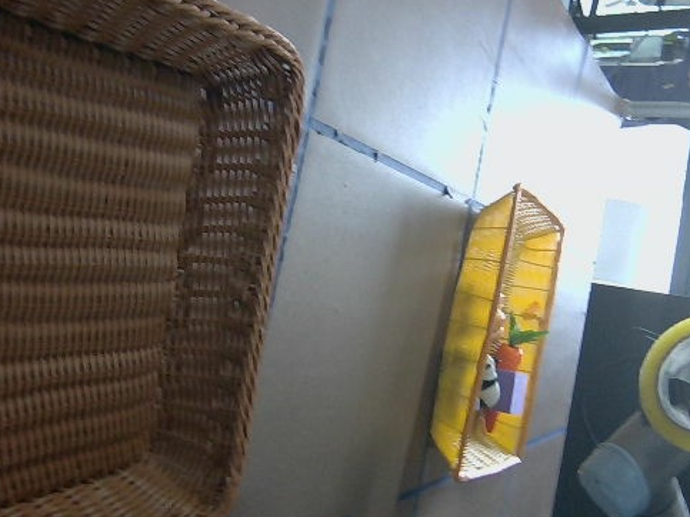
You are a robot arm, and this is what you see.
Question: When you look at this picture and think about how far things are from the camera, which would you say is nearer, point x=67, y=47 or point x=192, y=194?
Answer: Point x=67, y=47

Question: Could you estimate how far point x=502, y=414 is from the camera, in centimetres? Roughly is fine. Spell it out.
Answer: One hundred nine centimetres

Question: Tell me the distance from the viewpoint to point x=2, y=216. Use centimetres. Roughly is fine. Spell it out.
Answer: Thirty-six centimetres

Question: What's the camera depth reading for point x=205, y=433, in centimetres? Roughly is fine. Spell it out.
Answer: Forty-seven centimetres

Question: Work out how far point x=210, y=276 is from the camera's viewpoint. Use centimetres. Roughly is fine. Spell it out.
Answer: Forty-seven centimetres

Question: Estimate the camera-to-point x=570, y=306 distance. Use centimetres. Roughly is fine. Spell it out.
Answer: One hundred forty-six centimetres

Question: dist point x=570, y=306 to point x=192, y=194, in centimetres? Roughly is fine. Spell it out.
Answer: One hundred eighteen centimetres

